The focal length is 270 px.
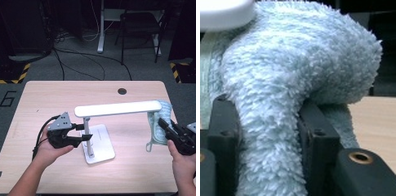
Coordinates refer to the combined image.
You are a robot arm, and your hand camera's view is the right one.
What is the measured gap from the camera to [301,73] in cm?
9.5

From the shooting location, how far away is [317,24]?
0.105 meters

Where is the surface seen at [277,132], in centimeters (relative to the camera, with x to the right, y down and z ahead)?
(-0.6, 1.0, 8.1)

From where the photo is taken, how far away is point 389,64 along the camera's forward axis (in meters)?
2.111

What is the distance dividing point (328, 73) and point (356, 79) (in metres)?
0.023

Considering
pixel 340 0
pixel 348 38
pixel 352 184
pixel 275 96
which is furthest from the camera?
pixel 340 0

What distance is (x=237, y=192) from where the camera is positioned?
0.074 metres

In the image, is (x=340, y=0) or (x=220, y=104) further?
(x=340, y=0)

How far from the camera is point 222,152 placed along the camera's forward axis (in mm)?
69

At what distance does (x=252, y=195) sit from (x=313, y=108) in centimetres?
3.5

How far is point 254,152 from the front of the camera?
78 mm

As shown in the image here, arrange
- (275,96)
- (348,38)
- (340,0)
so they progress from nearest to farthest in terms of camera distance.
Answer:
(275,96), (348,38), (340,0)

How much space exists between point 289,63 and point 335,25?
28 mm

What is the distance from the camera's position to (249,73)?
8.9 centimetres

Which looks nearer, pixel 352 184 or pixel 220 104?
pixel 352 184

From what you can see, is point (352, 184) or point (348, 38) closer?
point (352, 184)

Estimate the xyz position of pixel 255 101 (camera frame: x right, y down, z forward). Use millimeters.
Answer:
(-13, 1, 84)

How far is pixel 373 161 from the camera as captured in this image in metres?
0.075

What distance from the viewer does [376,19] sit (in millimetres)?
1669

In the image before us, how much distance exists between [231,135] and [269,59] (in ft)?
0.104

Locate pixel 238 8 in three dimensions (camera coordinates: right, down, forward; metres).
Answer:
(-0.021, -0.032, 0.094)

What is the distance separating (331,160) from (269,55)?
3.8 cm
